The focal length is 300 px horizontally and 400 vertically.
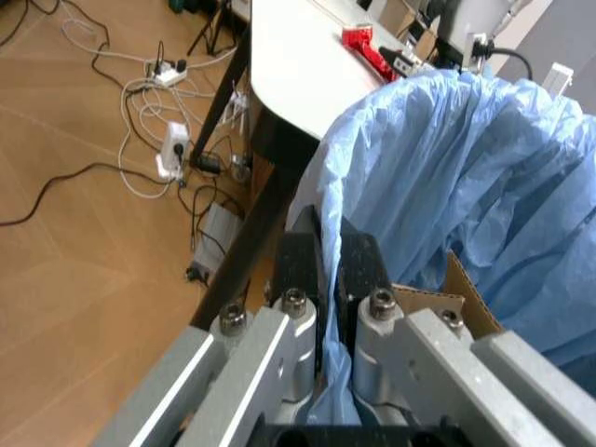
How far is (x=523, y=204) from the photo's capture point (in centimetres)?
19.1

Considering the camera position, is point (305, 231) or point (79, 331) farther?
point (79, 331)

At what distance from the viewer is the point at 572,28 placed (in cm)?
164.9

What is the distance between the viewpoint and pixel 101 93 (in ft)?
4.003

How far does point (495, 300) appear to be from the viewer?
0.214m

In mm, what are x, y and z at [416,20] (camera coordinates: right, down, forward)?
(467, -588, 1152)

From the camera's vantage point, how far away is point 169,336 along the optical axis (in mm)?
875

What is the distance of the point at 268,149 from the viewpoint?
0.296m

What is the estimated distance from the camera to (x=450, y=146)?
18.3 cm

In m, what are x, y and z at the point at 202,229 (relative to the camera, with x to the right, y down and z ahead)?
(-0.351, 0.014, 1.134)

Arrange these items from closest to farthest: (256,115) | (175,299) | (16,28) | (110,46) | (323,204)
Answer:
(323,204) → (256,115) → (175,299) → (16,28) → (110,46)

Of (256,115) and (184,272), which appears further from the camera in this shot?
(184,272)

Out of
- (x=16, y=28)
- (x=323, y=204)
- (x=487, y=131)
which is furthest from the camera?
(x=16, y=28)

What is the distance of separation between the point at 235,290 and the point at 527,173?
0.377m

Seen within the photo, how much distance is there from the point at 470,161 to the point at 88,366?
0.886m

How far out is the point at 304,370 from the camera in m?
0.089

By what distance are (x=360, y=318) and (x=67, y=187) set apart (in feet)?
3.732

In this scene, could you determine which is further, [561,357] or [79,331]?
[79,331]

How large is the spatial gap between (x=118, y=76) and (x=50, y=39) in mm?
260

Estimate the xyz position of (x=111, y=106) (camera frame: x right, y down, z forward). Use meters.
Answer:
(-0.746, -0.358, 1.207)

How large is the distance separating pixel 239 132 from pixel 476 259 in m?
1.451

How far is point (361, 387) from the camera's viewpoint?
93mm

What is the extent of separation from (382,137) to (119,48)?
1.650 m
